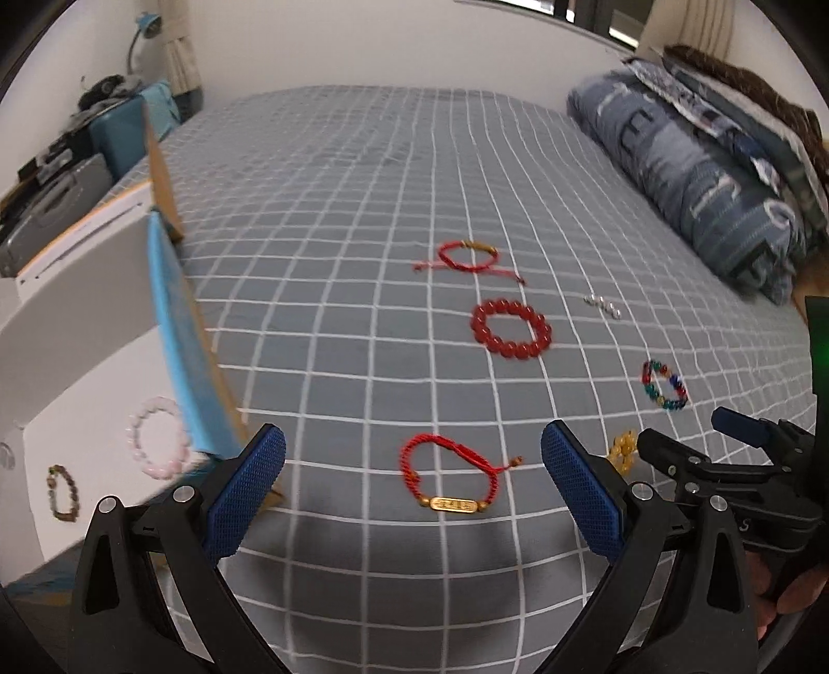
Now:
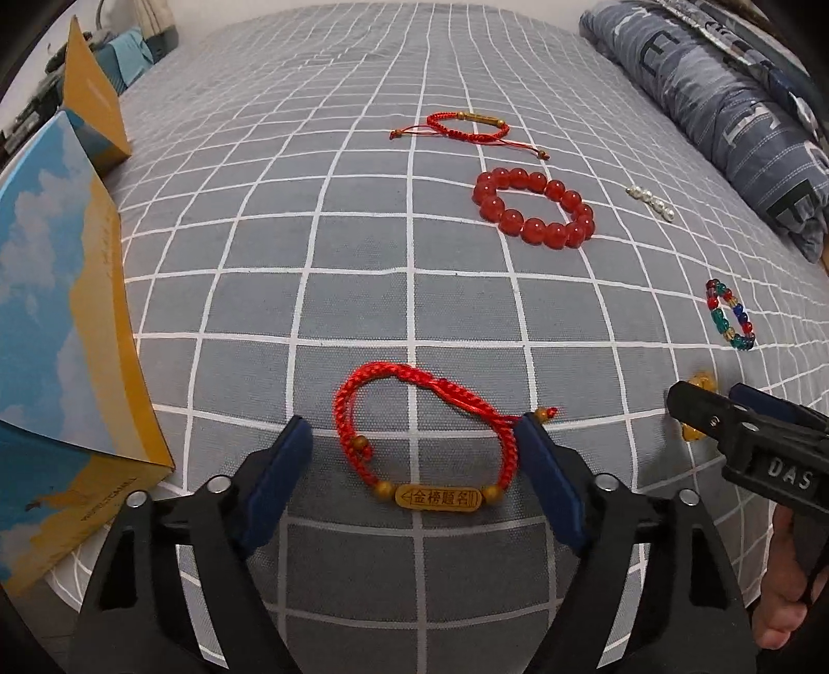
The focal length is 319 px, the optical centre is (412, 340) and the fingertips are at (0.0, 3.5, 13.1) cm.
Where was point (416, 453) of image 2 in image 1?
[441, 482]
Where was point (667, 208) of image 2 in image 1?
[617, 308]
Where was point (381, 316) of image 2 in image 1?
[417, 408]
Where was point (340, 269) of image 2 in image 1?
[391, 378]
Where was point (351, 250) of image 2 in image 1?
[396, 365]
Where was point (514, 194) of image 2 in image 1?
[498, 318]
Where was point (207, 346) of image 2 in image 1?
[308, 423]
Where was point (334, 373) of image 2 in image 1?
[393, 440]
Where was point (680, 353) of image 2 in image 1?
[609, 421]
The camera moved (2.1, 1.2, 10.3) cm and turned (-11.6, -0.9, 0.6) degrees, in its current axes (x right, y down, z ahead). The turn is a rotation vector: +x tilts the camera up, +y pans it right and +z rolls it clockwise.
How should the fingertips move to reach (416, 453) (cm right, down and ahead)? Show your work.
Same point in image 1: (441, 482)
Lens distortion: too large to triangulate
Estimated depth ≈ 10.9 cm
Right of the camera ≈ 0.2 cm
Down from the camera ≈ 4.0 cm
Offset = (right, down, depth) − fingertips = (0.2, 4.0, 10.9) − (0.0, 3.5, 13.1) = (0.2, 0.5, -2.2) cm
Between the fingers? yes
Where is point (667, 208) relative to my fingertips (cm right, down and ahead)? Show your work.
Same point in image 1: (617, 308)
Lens distortion: too large to triangulate
Estimated depth ≈ 18.6 cm
Right of the camera ≈ 21.5 cm
Down from the camera ≈ -11.1 cm
Offset = (right, down, depth) − fingertips = (21.5, -11.1, 18.6) − (0.0, 3.5, 13.1) = (21.5, -14.6, 5.5) cm
Between the fingers? no
